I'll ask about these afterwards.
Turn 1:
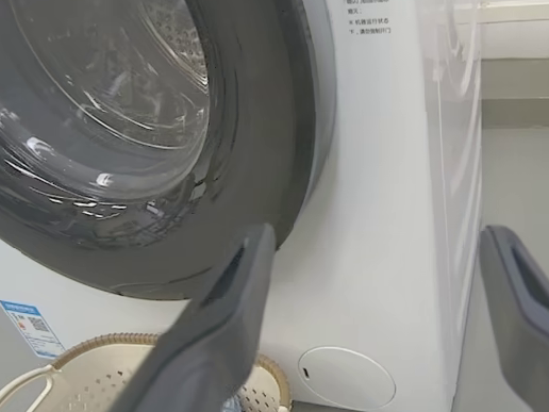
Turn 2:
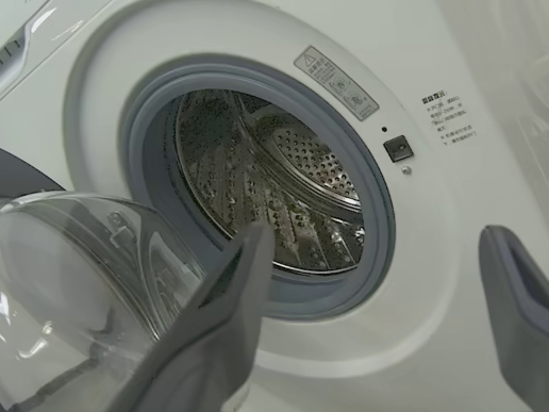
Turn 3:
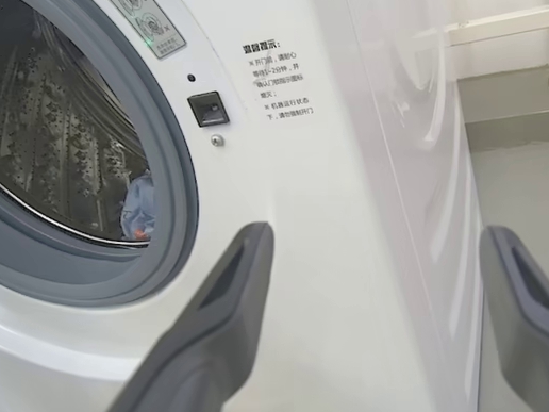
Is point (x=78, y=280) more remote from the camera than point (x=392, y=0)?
Yes.
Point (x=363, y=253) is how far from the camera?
33.4 centimetres from the camera.
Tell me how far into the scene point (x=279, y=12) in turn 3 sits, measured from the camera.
Roughly 25.9 centimetres from the viewpoint.
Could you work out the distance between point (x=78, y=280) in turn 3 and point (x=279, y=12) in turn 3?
Around 34.5 centimetres.
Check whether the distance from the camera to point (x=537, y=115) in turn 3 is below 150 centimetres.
Yes.
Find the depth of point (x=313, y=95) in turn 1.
Roughly 32.0 centimetres.
